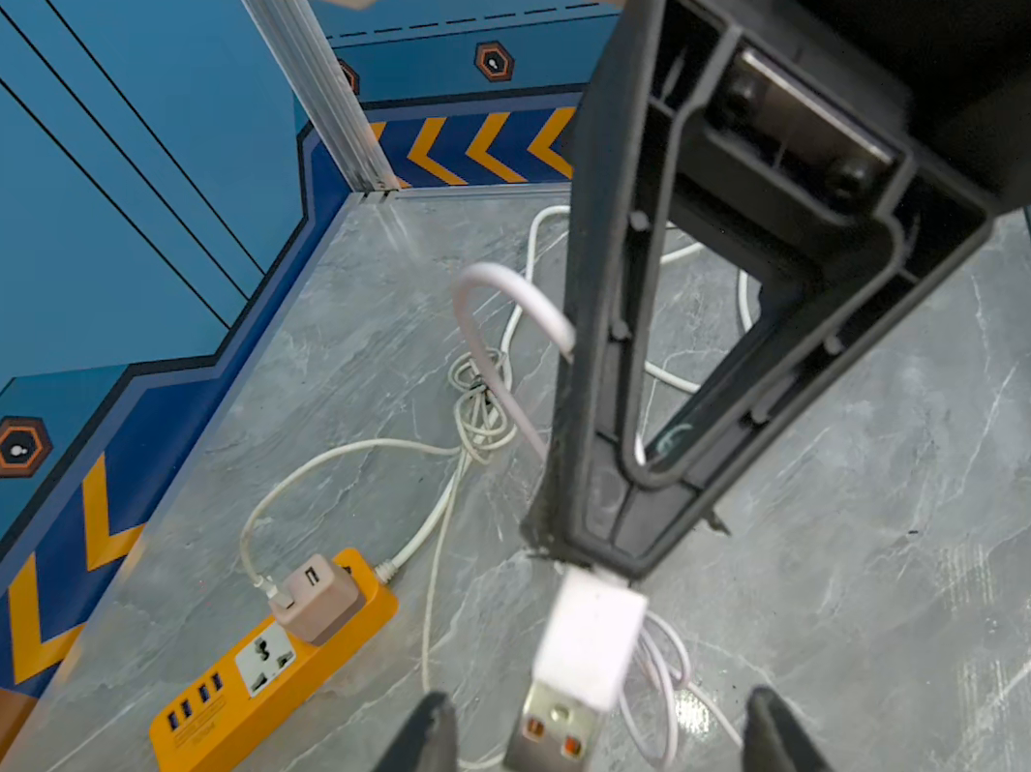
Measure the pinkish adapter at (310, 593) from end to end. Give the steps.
Physical span ≈ 4.8 cm
Endpoints: (291, 573), (342, 626)
Apparent span = sqrt((342 - 291)^2 + (626 - 573)^2) = 74 px
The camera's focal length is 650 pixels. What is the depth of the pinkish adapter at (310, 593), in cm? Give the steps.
Depth = focal length * physical span / apparent span = 650 * 4.8 / 74 = 42.2 cm
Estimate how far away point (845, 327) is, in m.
0.106
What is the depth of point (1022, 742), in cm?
34.9
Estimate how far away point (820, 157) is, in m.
0.102
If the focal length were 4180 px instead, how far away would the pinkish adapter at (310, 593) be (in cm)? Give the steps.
Depth = focal length * physical span / apparent span = 4180 * 4.8 / 74 = 271.1 cm
